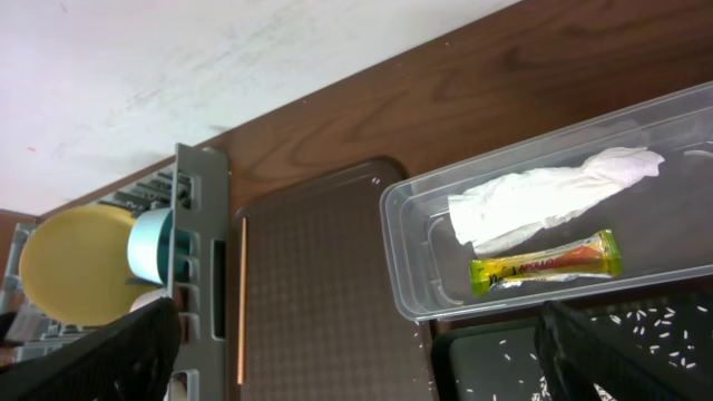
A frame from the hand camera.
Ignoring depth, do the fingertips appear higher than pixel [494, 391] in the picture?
Yep.

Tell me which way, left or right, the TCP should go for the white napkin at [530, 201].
Looks like right.

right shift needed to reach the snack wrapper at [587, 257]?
Yep

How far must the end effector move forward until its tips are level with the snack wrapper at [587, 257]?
Roughly 21.2 cm.

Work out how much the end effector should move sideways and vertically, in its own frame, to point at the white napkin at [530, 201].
Aligning the claw with the white napkin at [530, 201] in the gripper's frame takes 17.7 cm to the right and 8.1 cm down.

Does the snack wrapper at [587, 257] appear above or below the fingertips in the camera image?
In the camera image, the snack wrapper at [587, 257] is above the fingertips.

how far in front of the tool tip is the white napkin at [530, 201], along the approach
25.9 cm or so.

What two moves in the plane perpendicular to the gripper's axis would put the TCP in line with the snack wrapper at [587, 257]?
It's 21.7 cm to the right and 11.7 cm down.

